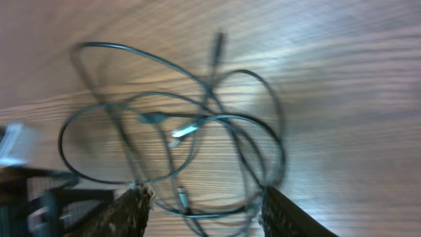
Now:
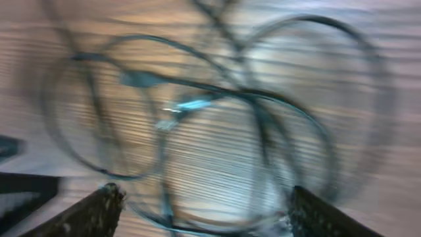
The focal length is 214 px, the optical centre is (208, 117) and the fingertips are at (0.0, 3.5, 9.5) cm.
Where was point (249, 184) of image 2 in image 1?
[236, 174]
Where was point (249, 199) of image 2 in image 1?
[239, 185]
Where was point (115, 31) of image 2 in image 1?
[131, 90]
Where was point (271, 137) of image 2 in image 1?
[241, 140]
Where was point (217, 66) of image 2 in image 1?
[198, 102]
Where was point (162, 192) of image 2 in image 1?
[179, 193]
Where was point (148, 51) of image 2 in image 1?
[154, 99]
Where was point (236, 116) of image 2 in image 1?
[217, 130]
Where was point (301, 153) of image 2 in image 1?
[261, 147]
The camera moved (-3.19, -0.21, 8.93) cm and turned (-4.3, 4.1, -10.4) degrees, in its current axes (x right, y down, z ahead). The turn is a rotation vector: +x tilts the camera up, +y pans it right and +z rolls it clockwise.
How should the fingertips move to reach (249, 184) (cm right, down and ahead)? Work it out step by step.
Same point in image 1: (236, 174)
Lens distortion: small
With the camera's turn undone = (236, 174) rotated by (4.3, -4.1, 10.4) degrees = (211, 160)
Shift in x = 211 - 249 = -38 px
Pixels from centre = 211 - 208 = 3 px
Depth = (focal length * move right - pixels from centre * move ahead) / shift = (214 * (-3.19) - 3 * 8.93) / (-38) = (-682.66 - 26.79) / (-38) = -709.45 / (-38) = 18.7 cm
Right of the camera = (x - centre x) * depth / focal length = (249 - 208) * 18.7 / 214 = 3.6 cm
Down from the camera = (y - centre y) * depth / focal length = (184 - 117) * 18.7 / 214 = 5.9 cm
Offset = (right, down, depth) - fingertips = (3.6, 5.9, 18.7) - (0.0, 3.5, 9.5) = (3.6, 2.4, 9.2) cm
Would the fingertips close on that exact spot? no
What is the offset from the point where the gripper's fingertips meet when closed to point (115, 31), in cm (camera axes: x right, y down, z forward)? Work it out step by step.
Same point in image 1: (131, 90)
Lens distortion: small
With the camera's turn undone = (131, 90) rotated by (4.3, -4.1, 10.4) degrees = (120, 57)
Shift in y = 57 - 31 = 26 px
Pixels from centre = 57 - 117 = -60 px
Depth = (focal length * move down - pixels from centre * move ahead) / shift = (214 * (-0.21) - (-60) * 8.93) / 26 = (-44.94 - (-535.8)) / 26 = 490.86 / 26 = 18.9 cm
Right of the camera = (x - centre x) * depth / focal length = (115 - 208) * 18.9 / 214 = -8.2 cm
Down from the camera = (y - centre y) * depth / focal length = (31 - 117) * 18.9 / 214 = -7.6 cm
Offset = (right, down, depth) - fingertips = (-8.2, -7.6, 18.9) - (0.0, 3.5, 9.5) = (-8.2, -11.1, 9.4) cm
Would the fingertips close on that exact spot? no
